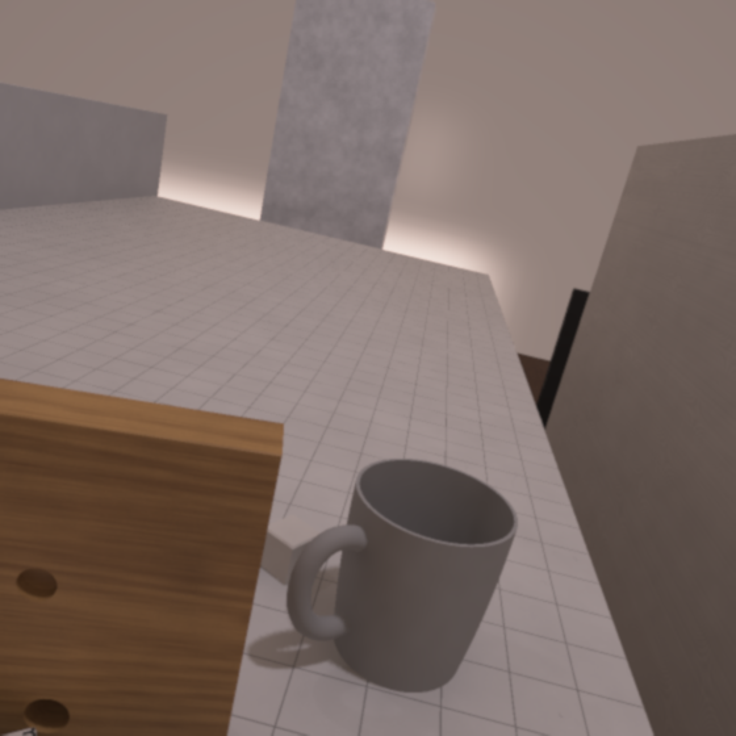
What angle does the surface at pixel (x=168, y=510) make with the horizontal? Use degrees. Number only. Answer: 90
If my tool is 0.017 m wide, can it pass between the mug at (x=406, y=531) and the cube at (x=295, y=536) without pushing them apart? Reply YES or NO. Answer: YES
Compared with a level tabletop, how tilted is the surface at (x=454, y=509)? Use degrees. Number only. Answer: 88
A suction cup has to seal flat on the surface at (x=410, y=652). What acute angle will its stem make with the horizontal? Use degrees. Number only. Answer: 6
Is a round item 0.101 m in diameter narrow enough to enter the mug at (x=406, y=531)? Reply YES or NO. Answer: NO
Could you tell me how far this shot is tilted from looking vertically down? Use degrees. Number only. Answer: 72
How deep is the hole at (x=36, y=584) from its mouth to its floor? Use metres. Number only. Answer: 0.005
